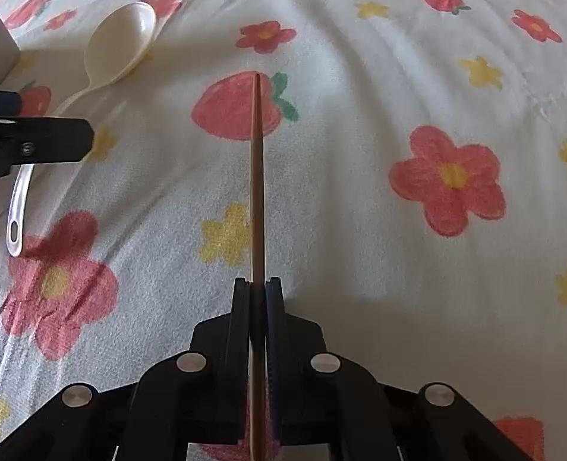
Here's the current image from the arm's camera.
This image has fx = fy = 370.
[request] If you measured straight from the thin brown wooden chopstick located at (x=255, y=181) to point (x=239, y=63) with a ruler, what would you get? Report lengths in m.
[reply] 0.083 meters.
[request] Work out whether the thin brown wooden chopstick located at (x=255, y=181) or point (x=277, y=419) is the more distant one.
[reply] The thin brown wooden chopstick located at (x=255, y=181).
[request] Please identify which of point (x=305, y=431) and point (x=218, y=112) is nearest the camera.
[reply] Point (x=305, y=431).
[request] Seen from the camera, which is farther off, point (x=93, y=62) or point (x=110, y=353)?
[reply] Point (x=93, y=62).
